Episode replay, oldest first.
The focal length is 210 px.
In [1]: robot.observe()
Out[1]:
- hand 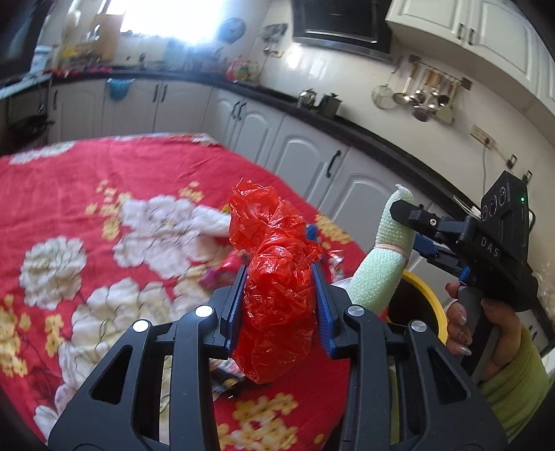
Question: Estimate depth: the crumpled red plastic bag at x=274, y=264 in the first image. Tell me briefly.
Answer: I'd say 10.1 centimeters.

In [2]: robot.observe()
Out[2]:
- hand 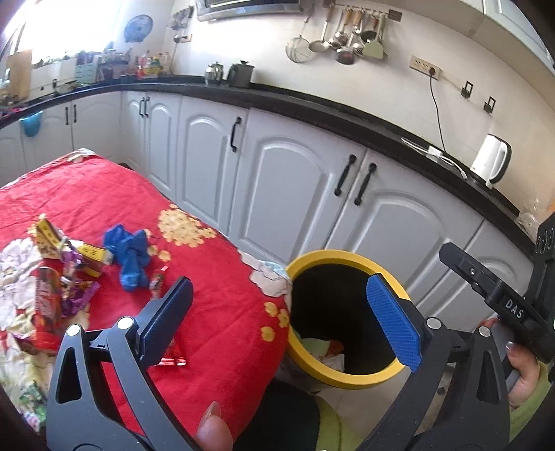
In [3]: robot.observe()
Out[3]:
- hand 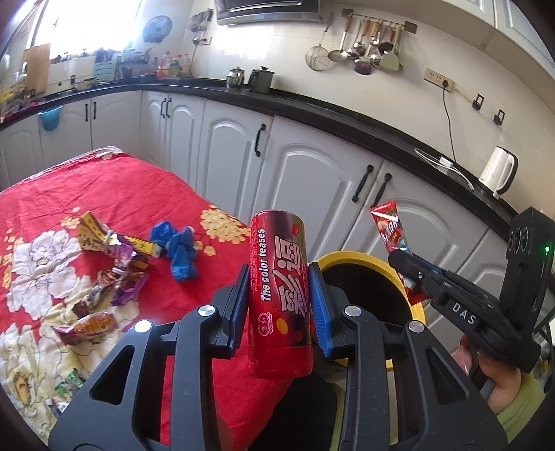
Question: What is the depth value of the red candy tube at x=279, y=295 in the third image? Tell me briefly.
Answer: Roughly 9.7 centimeters from the viewpoint.

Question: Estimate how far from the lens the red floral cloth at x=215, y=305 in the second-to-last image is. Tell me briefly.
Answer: I'd estimate 21.0 centimeters.

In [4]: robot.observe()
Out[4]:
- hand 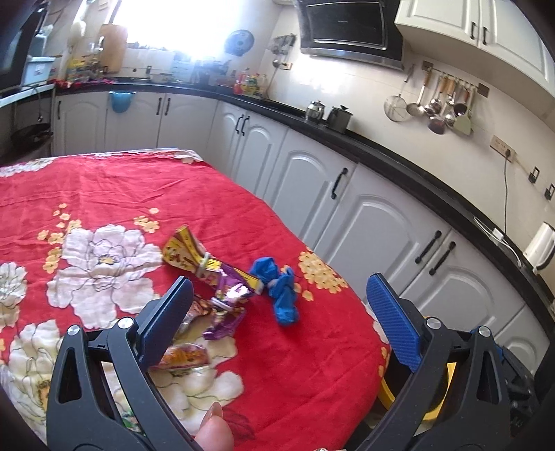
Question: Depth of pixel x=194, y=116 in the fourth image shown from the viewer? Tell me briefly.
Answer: Roughly 135.7 centimeters.

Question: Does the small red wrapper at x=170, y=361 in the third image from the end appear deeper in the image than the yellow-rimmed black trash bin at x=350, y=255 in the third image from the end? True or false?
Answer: false

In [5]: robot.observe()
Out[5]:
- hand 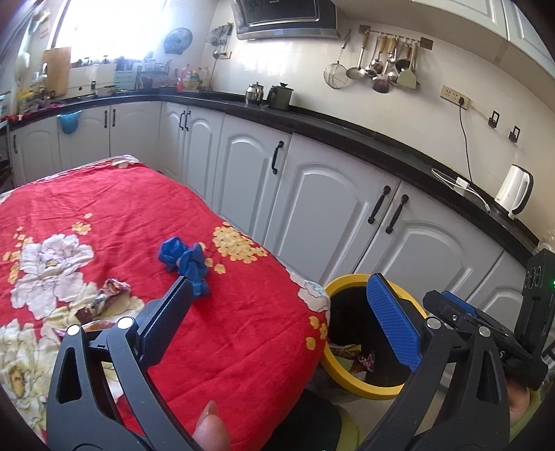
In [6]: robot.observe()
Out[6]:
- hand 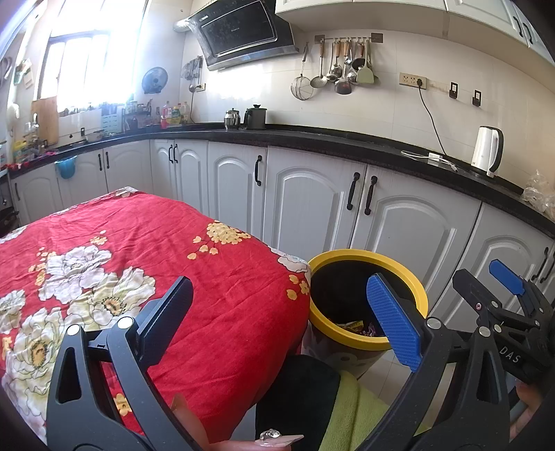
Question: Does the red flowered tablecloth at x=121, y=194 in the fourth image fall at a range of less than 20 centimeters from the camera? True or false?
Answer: false

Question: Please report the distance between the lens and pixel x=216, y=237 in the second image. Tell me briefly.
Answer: About 28.6 centimeters.

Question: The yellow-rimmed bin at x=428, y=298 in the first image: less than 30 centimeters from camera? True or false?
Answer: false

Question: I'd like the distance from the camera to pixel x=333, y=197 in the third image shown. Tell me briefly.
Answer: Maybe 67.1 centimeters.

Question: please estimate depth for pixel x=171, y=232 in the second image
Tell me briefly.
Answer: Roughly 26.8 centimeters from the viewpoint.

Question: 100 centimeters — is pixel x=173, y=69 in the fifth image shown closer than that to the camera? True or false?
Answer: false

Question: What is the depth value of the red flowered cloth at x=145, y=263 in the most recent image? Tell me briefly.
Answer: Around 30.5 centimeters.

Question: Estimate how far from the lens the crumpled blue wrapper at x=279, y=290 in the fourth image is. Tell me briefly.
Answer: It's about 25.5 centimeters away.

